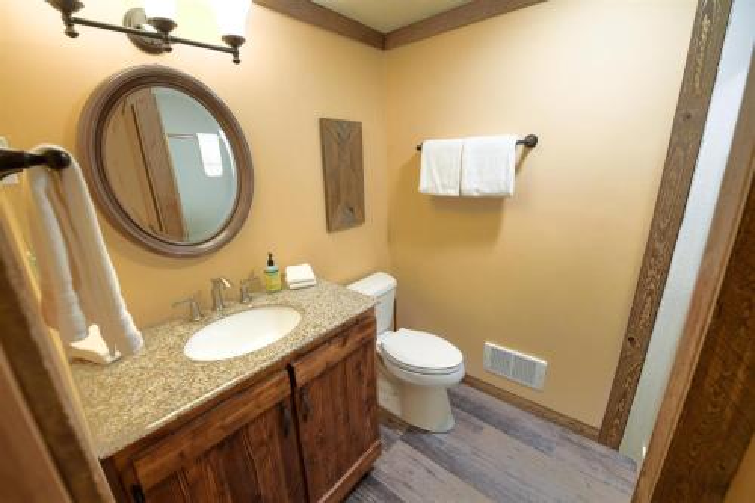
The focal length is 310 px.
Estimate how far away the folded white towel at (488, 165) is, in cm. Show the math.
Endpoints: (490, 135), (489, 196)
Actual span: about 31.3 cm
Apparent span = sqrt((490 - 489)^2 + (196 - 135)^2) = 61 px
Depth = focal length * actual span / apparent span = 310 * 31.3 / 61 = 159.1 cm
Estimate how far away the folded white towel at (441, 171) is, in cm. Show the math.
Endpoints: (441, 139), (441, 196)
Actual span: about 32.2 cm
Apparent span = 196 - 139 = 57 px
Depth = focal length * actual span / apparent span = 310 * 32.2 / 57 = 175.1 cm
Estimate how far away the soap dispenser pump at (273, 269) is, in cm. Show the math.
Endpoints: (269, 251), (274, 292)
Actual span: about 19.4 cm
Apparent span = sqrt((274 - 269)^2 + (292 - 251)^2) = 41 px
Depth = focal length * actual span / apparent span = 310 * 19.4 / 41 = 146.7 cm
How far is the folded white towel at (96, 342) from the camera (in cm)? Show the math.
Endpoints: (89, 326), (116, 360)
Actual span: about 13.5 cm
Apparent span = sqrt((116 - 89)^2 + (360 - 326)^2) = 43 px
Depth = focal length * actual span / apparent span = 310 * 13.5 / 43 = 97.3 cm
